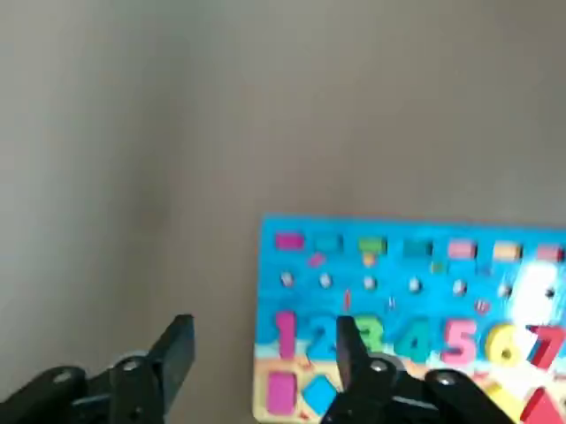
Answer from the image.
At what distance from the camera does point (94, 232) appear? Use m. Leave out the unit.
0.292
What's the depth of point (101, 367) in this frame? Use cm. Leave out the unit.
29.4
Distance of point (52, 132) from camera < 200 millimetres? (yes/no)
no
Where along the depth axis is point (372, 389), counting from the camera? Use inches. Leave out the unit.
3.6
